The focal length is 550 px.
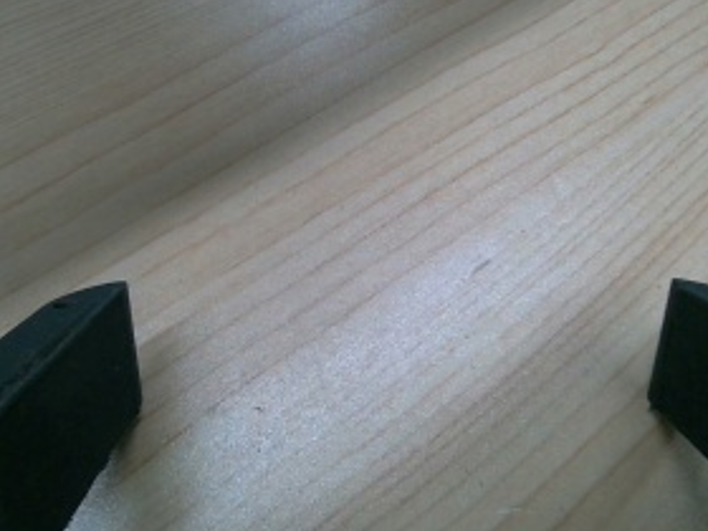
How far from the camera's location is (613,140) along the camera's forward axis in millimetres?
164

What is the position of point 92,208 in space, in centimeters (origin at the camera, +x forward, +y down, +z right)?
(15.1, -1.6, -7.3)

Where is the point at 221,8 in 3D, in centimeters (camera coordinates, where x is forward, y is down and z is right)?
(19.2, -9.1, -4.7)

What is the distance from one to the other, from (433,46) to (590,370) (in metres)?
0.113

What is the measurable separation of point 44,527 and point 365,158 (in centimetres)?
12.0

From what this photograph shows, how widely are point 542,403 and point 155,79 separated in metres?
0.149

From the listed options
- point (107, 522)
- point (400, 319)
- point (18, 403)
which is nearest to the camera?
point (18, 403)

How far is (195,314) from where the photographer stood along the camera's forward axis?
136 millimetres

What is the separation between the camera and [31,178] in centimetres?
15.6

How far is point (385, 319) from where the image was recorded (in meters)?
0.136

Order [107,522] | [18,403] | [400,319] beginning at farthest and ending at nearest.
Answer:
[400,319]
[107,522]
[18,403]

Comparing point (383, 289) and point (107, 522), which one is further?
point (383, 289)

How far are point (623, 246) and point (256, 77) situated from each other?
120 millimetres

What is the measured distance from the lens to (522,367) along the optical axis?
13.1 centimetres

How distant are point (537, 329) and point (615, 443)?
3.0 cm

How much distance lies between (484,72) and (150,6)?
119mm

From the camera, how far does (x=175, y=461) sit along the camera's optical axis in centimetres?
11.1

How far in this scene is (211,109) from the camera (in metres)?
0.169

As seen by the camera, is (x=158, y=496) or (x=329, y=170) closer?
(x=158, y=496)

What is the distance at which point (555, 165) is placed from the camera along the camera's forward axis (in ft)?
0.523

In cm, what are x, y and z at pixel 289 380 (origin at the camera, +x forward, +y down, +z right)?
(12.8, 2.7, -1.5)

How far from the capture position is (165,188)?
0.507 feet

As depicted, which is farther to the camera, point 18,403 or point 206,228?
point 206,228
